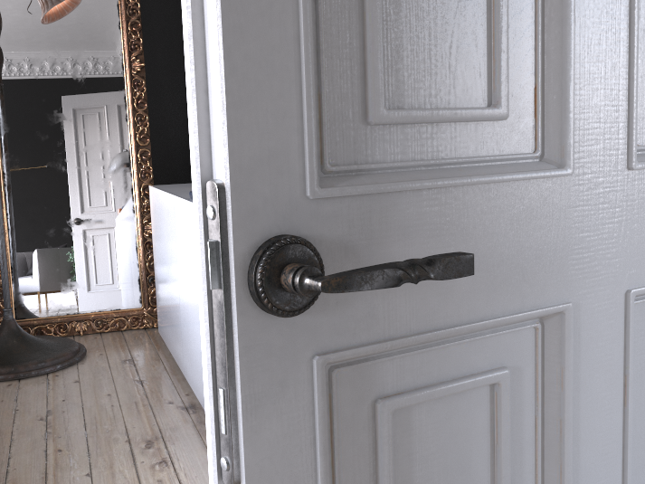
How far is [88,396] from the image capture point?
11.7 ft

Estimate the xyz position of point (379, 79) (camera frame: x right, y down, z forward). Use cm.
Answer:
(6, -17, 83)

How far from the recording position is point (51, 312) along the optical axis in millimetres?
4669

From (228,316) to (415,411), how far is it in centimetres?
28

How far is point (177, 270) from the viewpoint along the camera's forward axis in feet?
11.9

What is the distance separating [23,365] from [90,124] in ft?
5.06

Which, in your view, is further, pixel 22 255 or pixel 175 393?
pixel 22 255

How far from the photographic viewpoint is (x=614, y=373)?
3.51 feet

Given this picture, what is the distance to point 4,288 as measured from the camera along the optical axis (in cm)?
412

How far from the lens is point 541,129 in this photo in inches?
38.5

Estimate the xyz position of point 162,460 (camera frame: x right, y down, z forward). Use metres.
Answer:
(-0.57, 0.78, 2.83)

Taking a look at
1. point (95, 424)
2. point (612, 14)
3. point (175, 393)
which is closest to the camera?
point (612, 14)

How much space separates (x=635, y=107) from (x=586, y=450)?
17.5 inches

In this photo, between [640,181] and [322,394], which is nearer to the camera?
[322,394]

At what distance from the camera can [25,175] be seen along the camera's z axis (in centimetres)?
461

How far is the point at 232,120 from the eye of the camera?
725 millimetres

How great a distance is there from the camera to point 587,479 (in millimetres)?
1057

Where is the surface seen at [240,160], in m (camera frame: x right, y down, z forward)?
(-0.08, -0.07, 0.73)

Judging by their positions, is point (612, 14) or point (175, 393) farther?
point (175, 393)

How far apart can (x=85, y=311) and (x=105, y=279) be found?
22cm

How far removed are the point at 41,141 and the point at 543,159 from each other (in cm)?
414

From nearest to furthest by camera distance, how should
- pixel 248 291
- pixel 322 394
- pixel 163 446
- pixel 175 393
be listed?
1. pixel 248 291
2. pixel 322 394
3. pixel 163 446
4. pixel 175 393

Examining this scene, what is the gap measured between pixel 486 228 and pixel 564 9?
0.28m
